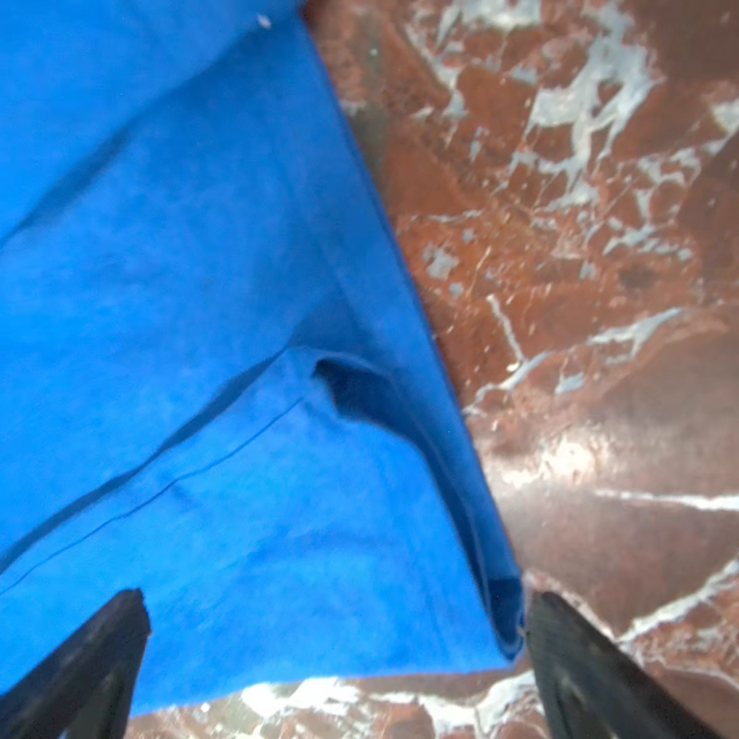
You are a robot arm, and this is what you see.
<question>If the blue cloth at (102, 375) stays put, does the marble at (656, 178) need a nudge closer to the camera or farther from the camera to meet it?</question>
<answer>Farther.</answer>
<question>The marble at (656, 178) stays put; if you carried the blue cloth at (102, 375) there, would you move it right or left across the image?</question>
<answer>Right.</answer>
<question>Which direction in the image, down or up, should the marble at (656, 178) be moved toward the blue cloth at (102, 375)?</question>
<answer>Down.</answer>
